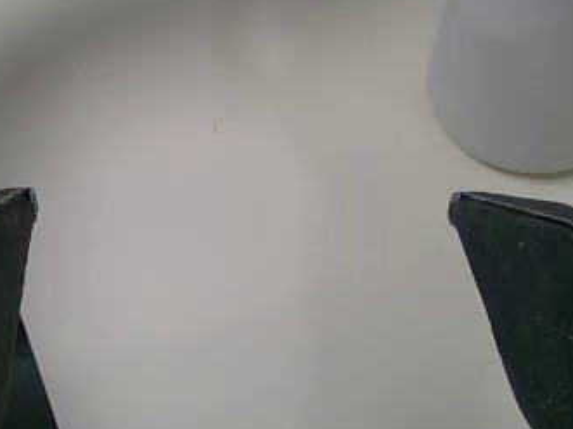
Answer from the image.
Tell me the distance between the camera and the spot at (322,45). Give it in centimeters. 33.6 cm.
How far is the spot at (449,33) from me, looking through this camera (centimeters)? 27.4 cm.
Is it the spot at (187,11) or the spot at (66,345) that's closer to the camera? The spot at (66,345).
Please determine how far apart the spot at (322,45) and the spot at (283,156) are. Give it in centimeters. 6.5 cm.
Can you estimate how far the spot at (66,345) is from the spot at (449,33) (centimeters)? 19.8 cm.
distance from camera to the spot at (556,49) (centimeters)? 23.8 cm.
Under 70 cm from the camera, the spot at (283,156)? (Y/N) Y.
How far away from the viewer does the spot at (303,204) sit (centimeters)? 30.1 cm.
